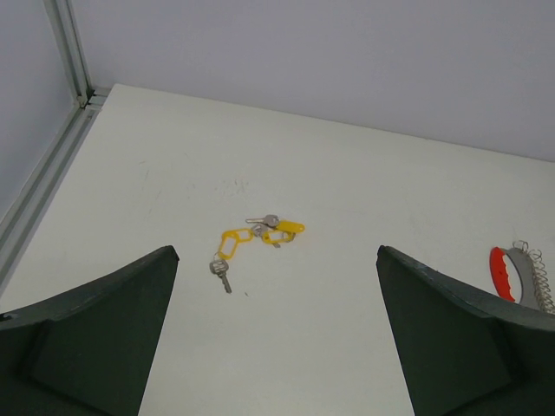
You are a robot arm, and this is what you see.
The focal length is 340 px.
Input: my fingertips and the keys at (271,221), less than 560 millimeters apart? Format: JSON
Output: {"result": true}
